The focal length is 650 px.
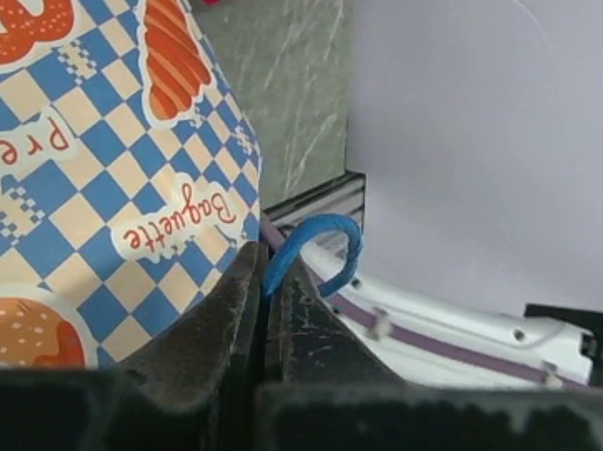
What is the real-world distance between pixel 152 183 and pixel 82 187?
0.029m

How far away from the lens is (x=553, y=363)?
347mm

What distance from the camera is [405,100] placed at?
2.856 feet

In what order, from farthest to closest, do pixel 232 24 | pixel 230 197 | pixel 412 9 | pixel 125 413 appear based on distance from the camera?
1. pixel 412 9
2. pixel 232 24
3. pixel 230 197
4. pixel 125 413

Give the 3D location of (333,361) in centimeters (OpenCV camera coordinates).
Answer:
(0.4, 1.7, 8.4)

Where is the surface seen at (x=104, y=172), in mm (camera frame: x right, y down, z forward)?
(-62, -17, 205)

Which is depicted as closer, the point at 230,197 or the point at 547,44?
the point at 230,197

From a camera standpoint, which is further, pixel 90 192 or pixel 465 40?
pixel 465 40

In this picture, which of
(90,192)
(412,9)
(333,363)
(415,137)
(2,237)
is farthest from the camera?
(415,137)

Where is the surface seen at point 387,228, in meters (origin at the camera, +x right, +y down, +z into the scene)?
(0.125, 0.004, 0.956)

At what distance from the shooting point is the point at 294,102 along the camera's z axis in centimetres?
74.7

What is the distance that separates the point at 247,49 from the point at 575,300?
21.21 inches

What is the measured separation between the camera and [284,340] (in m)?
0.092

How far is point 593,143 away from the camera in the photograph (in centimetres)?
77.2

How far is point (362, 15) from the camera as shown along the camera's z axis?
2.814ft

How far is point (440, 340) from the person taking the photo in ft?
1.135

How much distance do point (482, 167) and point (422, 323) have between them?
548 mm

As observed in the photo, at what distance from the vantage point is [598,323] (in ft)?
1.180

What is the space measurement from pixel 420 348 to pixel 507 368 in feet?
0.154

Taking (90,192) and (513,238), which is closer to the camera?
(90,192)

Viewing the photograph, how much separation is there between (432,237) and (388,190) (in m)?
0.089

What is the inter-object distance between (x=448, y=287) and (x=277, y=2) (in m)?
0.482

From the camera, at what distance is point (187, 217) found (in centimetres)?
23.3
